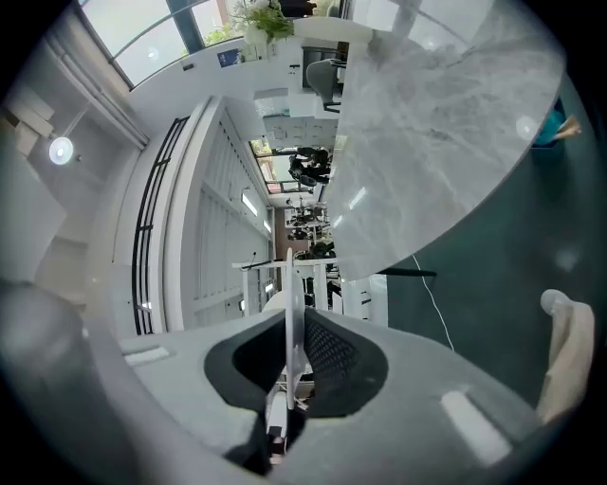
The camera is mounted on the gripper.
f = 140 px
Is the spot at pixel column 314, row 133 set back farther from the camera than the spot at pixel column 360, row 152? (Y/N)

Y

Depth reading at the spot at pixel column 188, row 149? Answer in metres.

1.7 m

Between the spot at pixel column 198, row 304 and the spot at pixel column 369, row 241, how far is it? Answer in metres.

2.5 m

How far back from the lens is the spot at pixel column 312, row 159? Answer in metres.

3.7 m

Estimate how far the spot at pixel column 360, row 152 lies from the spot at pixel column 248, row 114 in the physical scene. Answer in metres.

3.6 m

